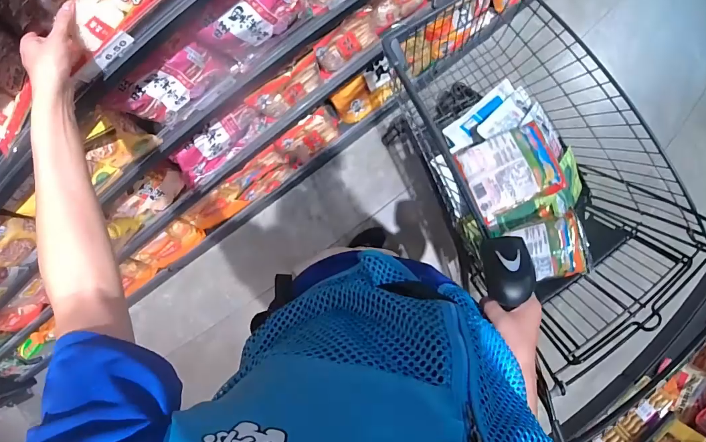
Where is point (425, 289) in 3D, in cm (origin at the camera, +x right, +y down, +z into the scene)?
(8.3, 7.7, 45.0)

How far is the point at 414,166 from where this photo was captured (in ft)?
4.72

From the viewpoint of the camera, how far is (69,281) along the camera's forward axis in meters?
0.31

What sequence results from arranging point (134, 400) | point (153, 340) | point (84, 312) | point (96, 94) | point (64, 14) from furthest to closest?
point (153, 340) → point (96, 94) → point (64, 14) → point (84, 312) → point (134, 400)

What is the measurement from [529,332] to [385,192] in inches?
39.84

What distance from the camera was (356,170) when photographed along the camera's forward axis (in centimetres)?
143.6

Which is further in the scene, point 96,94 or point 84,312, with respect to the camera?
point 96,94

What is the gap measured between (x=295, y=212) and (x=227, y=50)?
0.86 metres

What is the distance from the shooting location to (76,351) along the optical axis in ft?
0.80

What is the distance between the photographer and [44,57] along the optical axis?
1.031 ft

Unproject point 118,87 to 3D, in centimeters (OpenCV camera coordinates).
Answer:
(-34.9, -20.1, 52.1)

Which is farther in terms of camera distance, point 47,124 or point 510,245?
point 510,245

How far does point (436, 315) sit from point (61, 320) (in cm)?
33.6

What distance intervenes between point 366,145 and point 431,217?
344 mm

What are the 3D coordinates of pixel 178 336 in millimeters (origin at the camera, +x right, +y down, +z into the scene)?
(-703, 500, 1556)

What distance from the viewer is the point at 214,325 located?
4.480 ft

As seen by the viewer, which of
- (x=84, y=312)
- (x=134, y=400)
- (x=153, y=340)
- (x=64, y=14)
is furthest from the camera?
(x=153, y=340)

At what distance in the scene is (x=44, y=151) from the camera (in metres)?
0.32

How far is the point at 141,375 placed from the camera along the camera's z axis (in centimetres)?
24.3

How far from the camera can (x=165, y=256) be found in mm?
1285

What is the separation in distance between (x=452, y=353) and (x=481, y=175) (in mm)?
590

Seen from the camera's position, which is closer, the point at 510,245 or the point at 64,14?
the point at 64,14

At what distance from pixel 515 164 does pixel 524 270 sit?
376mm
